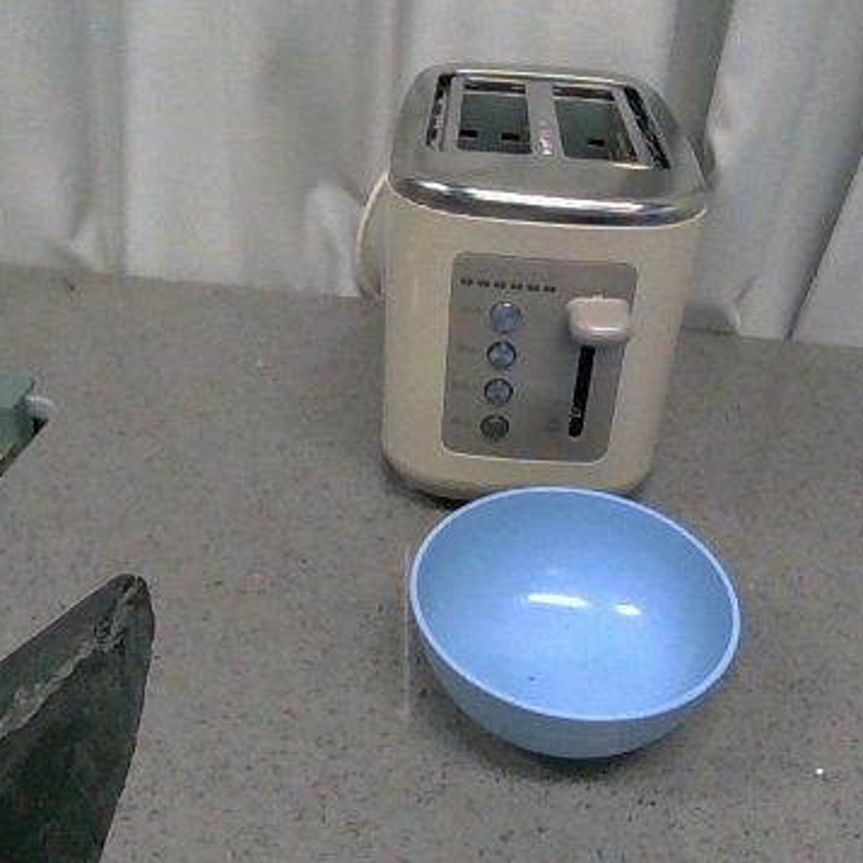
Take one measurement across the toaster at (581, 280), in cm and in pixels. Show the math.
Physical size ~ 14.5 cm
Edges: (384, 280), (690, 280)
Size in pixels = 690 - 384 = 306 px
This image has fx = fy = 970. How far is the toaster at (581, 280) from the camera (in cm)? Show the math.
Distance from the camera = focal length * physical size / size in pixels = 970 * 14.5 / 306 = 46.0 cm
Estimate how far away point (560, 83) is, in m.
0.578
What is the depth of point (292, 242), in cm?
73.0
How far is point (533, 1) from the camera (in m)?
0.609
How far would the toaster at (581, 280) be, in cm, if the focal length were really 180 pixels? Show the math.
Distance from the camera = focal length * physical size / size in pixels = 180 * 14.5 / 306 = 8.5 cm
